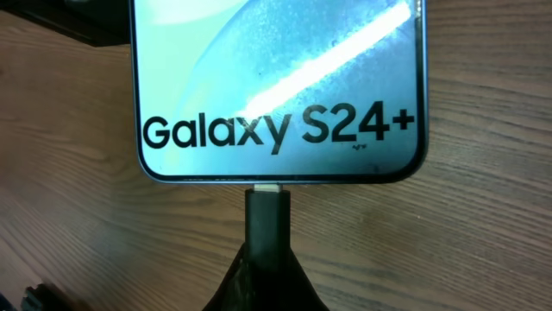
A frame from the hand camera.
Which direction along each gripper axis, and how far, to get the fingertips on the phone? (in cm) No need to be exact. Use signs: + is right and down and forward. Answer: (0, -6, 0)
